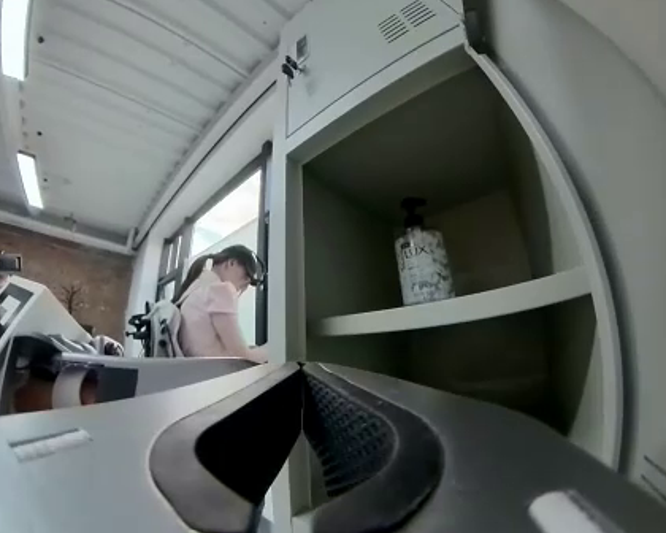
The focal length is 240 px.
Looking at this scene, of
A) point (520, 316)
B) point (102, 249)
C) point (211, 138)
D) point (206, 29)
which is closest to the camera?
point (520, 316)

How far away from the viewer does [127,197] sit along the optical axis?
237.0cm

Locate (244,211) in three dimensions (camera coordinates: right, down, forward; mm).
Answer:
(-753, -464, 1922)

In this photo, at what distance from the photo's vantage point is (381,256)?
0.508 metres

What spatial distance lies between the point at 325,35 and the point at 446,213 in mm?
443

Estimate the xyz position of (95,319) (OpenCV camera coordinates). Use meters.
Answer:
(-3.793, 0.990, 2.806)

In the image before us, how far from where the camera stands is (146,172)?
6.672 ft

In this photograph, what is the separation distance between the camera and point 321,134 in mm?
263

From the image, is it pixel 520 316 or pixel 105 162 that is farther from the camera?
pixel 105 162

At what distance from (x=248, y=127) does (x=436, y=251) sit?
5.800 feet

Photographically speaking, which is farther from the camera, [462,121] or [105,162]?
[105,162]

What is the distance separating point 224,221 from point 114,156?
1388 mm

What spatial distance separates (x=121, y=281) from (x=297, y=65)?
4657mm

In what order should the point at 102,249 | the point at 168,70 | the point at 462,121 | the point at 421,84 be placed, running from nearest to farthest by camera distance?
the point at 421,84, the point at 462,121, the point at 168,70, the point at 102,249

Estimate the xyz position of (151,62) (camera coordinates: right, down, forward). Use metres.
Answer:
(-1.182, -1.342, 0.979)

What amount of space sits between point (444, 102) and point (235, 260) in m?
0.933

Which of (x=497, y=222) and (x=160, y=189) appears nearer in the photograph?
(x=497, y=222)

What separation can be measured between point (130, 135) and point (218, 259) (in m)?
1.829

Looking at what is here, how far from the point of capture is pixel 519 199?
1.142 ft

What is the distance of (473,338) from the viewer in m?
0.455

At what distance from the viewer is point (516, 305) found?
0.169 metres

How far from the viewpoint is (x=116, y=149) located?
161.2cm

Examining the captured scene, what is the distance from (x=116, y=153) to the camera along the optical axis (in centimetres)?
164.8
